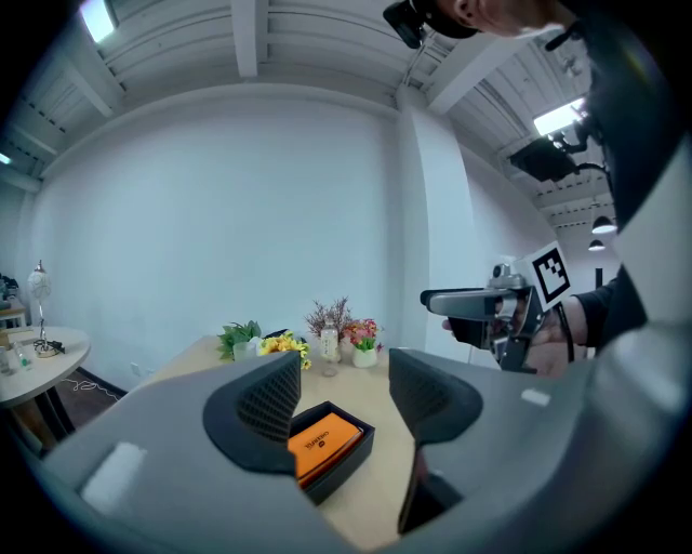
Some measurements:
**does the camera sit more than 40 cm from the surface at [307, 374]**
yep

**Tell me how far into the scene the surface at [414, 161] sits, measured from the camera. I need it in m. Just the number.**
1.052

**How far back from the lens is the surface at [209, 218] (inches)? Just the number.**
33.0

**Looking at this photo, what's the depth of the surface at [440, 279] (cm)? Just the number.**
98.6

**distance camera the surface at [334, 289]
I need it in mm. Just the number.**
1079

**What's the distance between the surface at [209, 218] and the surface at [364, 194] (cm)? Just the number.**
108.5

